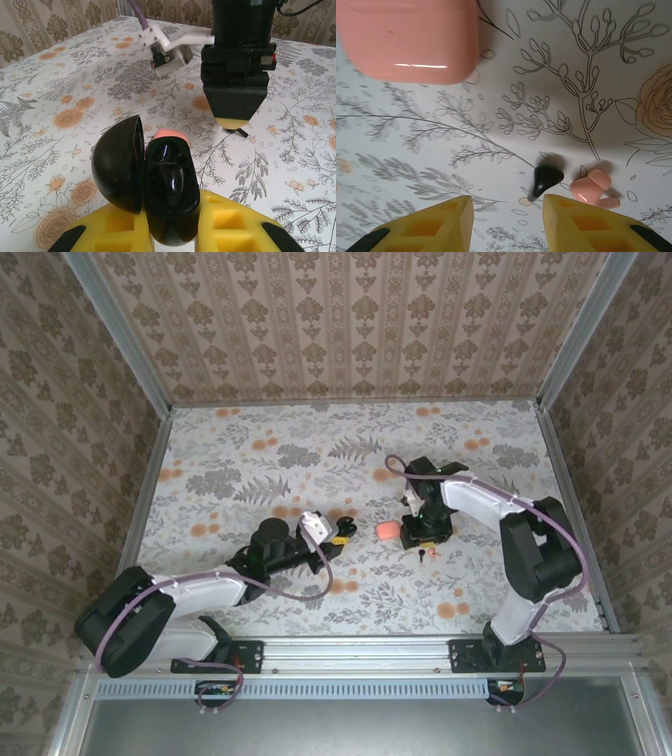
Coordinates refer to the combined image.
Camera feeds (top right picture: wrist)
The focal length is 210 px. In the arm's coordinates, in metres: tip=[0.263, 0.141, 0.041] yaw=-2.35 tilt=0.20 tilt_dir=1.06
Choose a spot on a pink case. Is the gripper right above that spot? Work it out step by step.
Pink case: at (409, 40)
Spot straight below the gripper: (517, 160)
Error right in the picture ~ -0.039 m
Error up in the picture ~ 0.068 m
Picture right, in the arm's axes = (cos(yaw), sin(yaw)) = (cos(-2.35), sin(-2.35)) = (-0.703, -0.711)
Picture up, in the arm's axes = (-sin(yaw), cos(yaw)) = (0.711, -0.703)
Move = error right * picture right + error up * picture up = -0.039 * (-0.703, -0.711) + 0.068 * (0.711, -0.703) = (0.076, -0.020) m
Target = tip + move = (0.263, 0.141) + (0.076, -0.020) = (0.339, 0.121) m
Length of the move = sqrt(0.076**2 + (-0.020)**2) = 0.079 m
Lined up (within 0.02 m)? 0.079 >= 0.02, so no
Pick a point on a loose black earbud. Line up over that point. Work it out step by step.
Loose black earbud: at (546, 178)
Spot straight below the gripper: (517, 160)
Error right in the picture ~ 0.017 m
Error up in the picture ~ -0.004 m
Picture right, in the arm's axes = (cos(yaw), sin(yaw)) = (cos(-2.35), sin(-2.35)) = (-0.703, -0.711)
Picture up, in the arm's axes = (-sin(yaw), cos(yaw)) = (0.711, -0.703)
Move = error right * picture right + error up * picture up = 0.017 * (-0.703, -0.711) + (-0.004) * (0.711, -0.703) = (-0.015, -0.009) m
Target = tip + move = (0.263, 0.141) + (-0.015, -0.009) = (0.248, 0.132) m
Length of the move = sqrt((-0.015)**2 + (-0.009)**2) = 0.017 m
Lined up already (within 0.02 m)? 0.017 < 0.02, so yes
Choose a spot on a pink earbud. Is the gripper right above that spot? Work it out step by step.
Pink earbud: at (591, 190)
Spot straight below the gripper: (517, 160)
Error right in the picture ~ 0.042 m
Error up in the picture ~ -0.010 m
Picture right, in the arm's axes = (cos(yaw), sin(yaw)) = (cos(-2.35), sin(-2.35)) = (-0.703, -0.711)
Picture up, in the arm's axes = (-sin(yaw), cos(yaw)) = (0.711, -0.703)
Move = error right * picture right + error up * picture up = 0.042 * (-0.703, -0.711) + (-0.010) * (0.711, -0.703) = (-0.037, -0.023) m
Target = tip + move = (0.263, 0.141) + (-0.037, -0.023) = (0.226, 0.118) m
Length of the move = sqrt((-0.037)**2 + (-0.023)**2) = 0.044 m
Lined up (within 0.02 m)? 0.044 >= 0.02, so no
